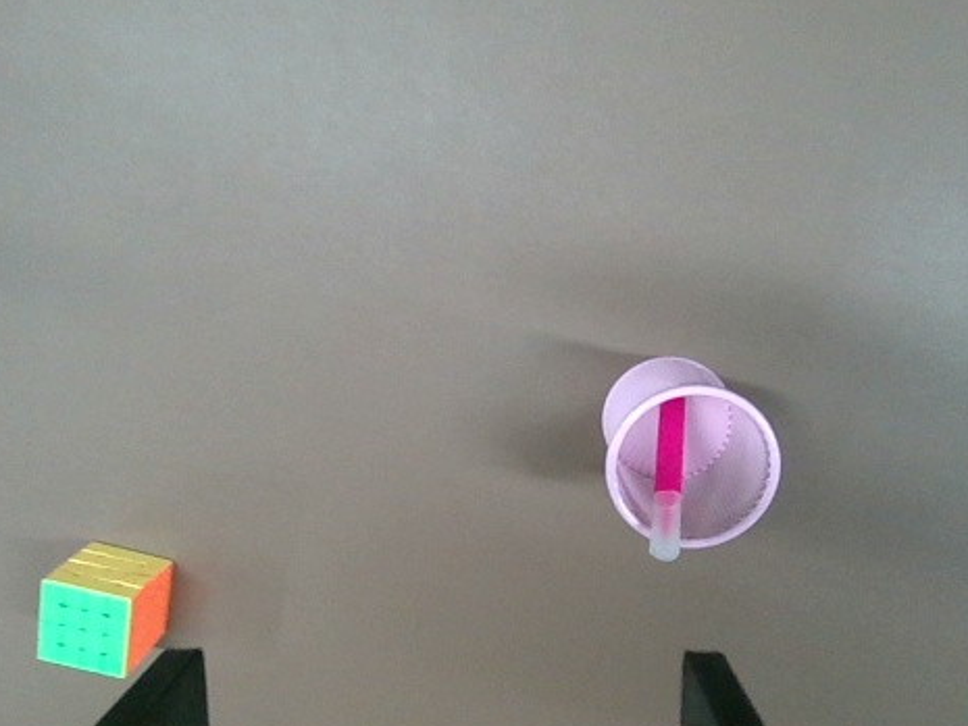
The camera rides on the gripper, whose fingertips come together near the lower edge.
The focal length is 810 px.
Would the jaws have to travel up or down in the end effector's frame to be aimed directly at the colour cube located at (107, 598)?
down
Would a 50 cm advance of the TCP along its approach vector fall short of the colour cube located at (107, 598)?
No
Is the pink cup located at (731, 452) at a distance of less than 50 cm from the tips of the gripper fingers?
Yes
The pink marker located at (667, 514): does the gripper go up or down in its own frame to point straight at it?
down
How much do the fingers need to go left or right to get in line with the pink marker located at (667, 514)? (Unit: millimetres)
right: 101
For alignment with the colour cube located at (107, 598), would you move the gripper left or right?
left
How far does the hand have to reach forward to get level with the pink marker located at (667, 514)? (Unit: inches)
10.4
